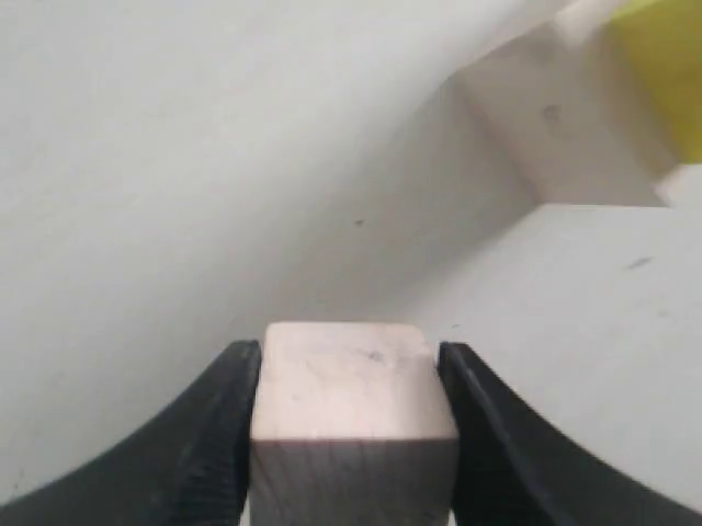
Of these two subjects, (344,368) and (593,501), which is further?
(344,368)

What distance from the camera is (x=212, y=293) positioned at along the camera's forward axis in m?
0.242

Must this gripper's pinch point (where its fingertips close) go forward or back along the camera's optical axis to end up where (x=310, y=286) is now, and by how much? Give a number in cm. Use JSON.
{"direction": "forward", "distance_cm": 13.1}

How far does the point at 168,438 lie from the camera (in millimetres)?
77

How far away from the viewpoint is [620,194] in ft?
0.688

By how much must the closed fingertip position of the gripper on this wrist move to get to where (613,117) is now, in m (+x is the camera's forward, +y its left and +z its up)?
(0.064, -0.088, 0.073)

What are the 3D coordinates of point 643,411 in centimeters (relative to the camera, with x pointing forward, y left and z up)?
(29.2, -15.8, -9.3)

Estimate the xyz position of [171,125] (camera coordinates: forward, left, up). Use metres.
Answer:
(0.231, 0.076, 0.048)

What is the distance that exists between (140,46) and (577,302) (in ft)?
0.785

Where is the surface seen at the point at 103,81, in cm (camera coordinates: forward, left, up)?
(22.4, 10.1, 6.5)

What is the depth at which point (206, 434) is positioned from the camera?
80 mm

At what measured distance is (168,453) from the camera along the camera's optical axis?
0.074 m

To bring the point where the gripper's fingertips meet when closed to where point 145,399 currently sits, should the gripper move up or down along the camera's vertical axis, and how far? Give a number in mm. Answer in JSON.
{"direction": "down", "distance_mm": 39}

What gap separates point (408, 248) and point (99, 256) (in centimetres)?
13.8

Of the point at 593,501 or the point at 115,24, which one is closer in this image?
the point at 593,501

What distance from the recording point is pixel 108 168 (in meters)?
0.228

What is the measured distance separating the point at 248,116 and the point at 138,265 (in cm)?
8.0

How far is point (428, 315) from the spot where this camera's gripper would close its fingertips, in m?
0.149

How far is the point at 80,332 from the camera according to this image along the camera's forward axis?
9.14 inches

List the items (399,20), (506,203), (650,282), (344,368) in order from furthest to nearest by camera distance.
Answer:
1. (650,282)
2. (506,203)
3. (399,20)
4. (344,368)

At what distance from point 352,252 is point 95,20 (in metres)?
0.145

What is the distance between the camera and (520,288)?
0.273m

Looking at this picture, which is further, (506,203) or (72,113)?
(506,203)

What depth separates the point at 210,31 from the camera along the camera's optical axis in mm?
230

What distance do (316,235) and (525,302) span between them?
11.3cm

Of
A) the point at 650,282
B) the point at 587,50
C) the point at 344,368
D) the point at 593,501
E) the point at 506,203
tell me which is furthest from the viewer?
the point at 650,282

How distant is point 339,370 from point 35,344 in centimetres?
18.4
